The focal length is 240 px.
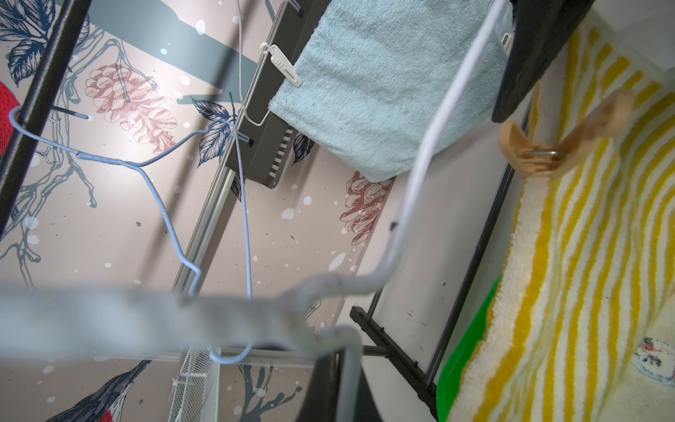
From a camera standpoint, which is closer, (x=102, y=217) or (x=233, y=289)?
(x=102, y=217)

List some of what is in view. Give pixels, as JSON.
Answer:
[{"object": "white hanger", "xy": [420, 175]}]

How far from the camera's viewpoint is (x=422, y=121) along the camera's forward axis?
0.43 meters

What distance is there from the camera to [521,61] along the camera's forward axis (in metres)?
0.10

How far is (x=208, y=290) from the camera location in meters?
0.57

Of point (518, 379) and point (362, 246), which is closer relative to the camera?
point (518, 379)

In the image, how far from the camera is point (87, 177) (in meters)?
0.45

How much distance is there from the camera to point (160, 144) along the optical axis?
489 millimetres

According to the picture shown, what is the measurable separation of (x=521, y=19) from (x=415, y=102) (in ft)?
1.12

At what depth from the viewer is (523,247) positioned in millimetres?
122

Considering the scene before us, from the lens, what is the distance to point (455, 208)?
0.48 m

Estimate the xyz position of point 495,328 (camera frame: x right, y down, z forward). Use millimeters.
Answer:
(82, 59, 122)

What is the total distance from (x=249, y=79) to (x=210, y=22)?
117 millimetres

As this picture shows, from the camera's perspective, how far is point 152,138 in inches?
18.95

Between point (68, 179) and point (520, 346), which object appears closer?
point (520, 346)

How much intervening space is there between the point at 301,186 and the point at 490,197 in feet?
1.38

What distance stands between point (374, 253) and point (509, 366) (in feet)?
1.78

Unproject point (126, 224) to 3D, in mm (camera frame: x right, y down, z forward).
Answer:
(-430, 36, 487)
